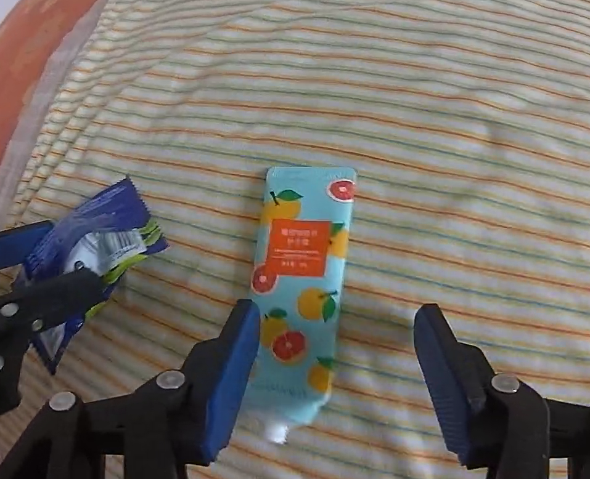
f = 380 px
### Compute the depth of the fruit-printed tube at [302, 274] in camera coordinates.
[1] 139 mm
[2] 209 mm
1

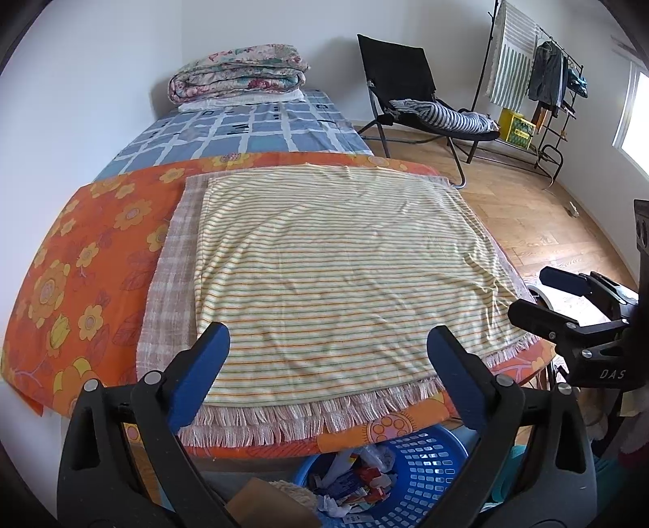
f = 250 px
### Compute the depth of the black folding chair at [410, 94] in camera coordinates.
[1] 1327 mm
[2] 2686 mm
1

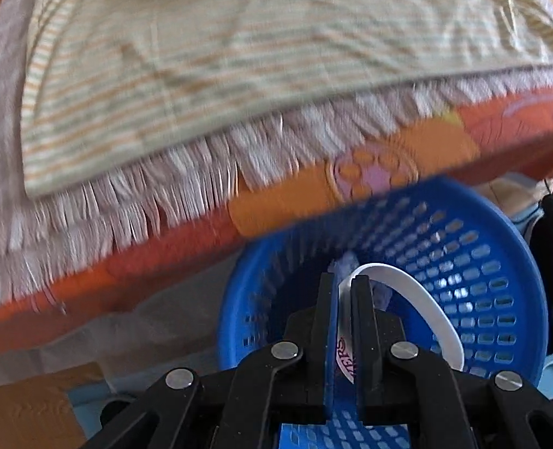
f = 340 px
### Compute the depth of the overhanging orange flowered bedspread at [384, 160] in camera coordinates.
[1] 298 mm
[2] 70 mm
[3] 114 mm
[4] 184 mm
4

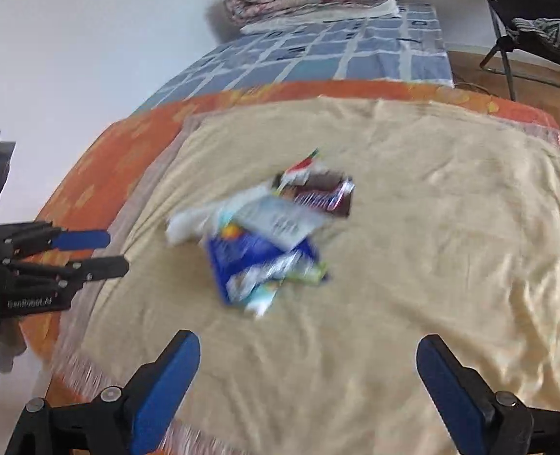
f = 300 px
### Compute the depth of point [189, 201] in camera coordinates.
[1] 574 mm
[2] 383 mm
2

